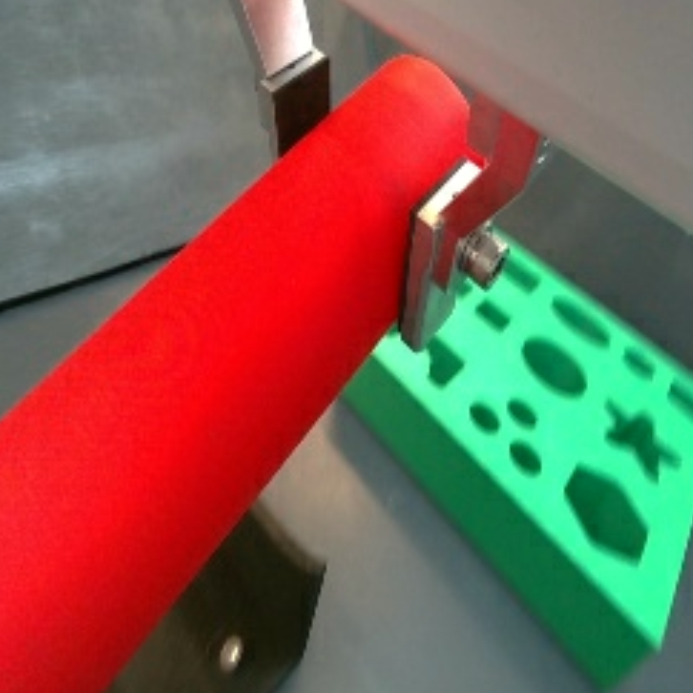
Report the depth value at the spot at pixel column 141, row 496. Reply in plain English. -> The estimated depth of the spot at pixel column 141, row 496 from the camera is 0.086 m.
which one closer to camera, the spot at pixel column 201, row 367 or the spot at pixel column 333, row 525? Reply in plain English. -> Comparing the spot at pixel column 201, row 367 with the spot at pixel column 333, row 525, the nearer to the camera is the spot at pixel column 201, row 367.
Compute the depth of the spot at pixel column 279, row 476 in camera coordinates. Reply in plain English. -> The z-distance from the camera to the spot at pixel column 279, row 476 is 0.304 m.
